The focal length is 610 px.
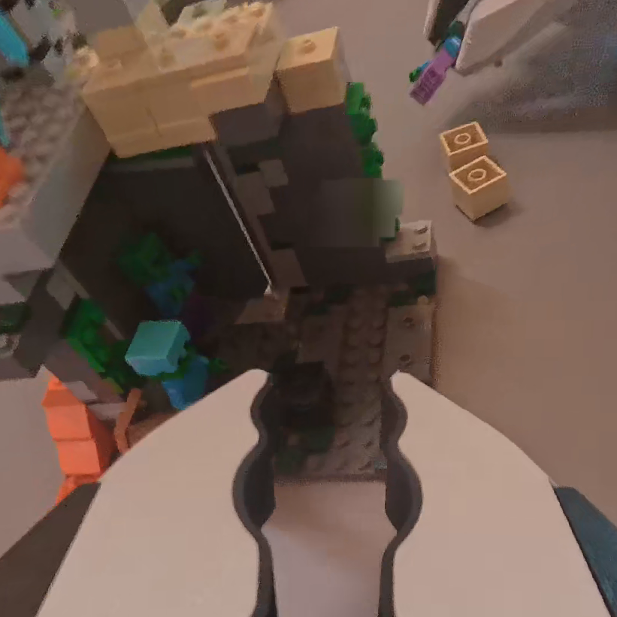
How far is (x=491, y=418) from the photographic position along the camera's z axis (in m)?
0.184

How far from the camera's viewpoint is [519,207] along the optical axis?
0.245 m

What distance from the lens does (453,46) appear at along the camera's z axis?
273 mm

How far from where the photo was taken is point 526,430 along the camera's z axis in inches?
7.00

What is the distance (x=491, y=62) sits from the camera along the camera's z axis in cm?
26.7

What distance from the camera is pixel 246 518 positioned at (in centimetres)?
9.1

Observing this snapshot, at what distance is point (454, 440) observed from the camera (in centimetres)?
10.0
